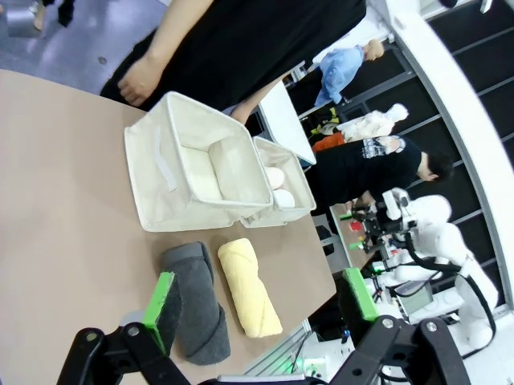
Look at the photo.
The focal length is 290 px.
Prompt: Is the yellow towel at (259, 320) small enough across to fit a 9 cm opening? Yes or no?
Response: yes

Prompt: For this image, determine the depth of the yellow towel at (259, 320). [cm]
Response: 56.2 cm

